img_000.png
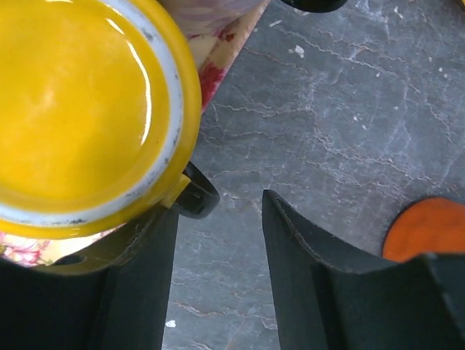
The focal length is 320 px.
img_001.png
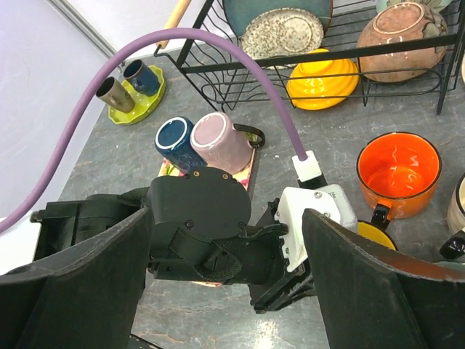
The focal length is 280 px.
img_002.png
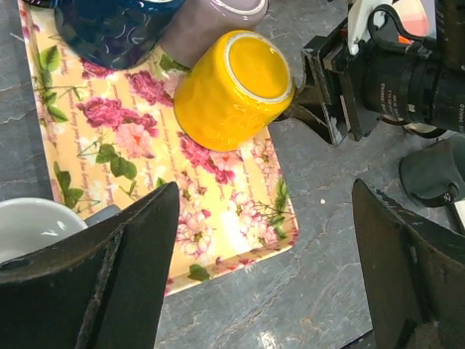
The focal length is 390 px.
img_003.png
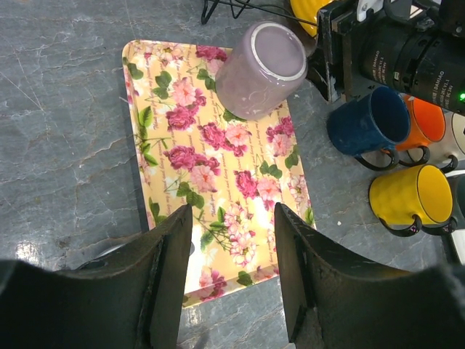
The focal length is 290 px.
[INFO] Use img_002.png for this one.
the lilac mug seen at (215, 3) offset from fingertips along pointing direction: 22 centimetres
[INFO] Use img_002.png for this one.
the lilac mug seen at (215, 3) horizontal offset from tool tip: Left by 4 centimetres
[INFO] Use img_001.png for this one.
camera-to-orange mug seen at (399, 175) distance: 39 centimetres
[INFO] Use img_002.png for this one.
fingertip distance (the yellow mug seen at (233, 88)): 17 centimetres
